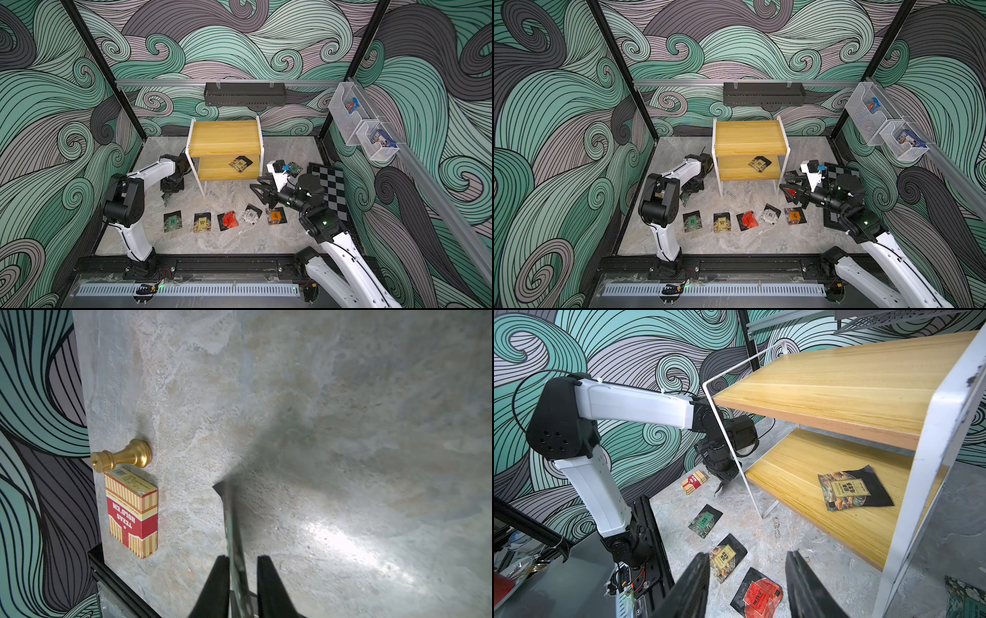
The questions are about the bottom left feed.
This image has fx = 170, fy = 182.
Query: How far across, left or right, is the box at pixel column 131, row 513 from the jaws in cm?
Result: 12.7 cm left.
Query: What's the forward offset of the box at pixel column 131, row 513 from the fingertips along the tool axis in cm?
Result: 9.1 cm.
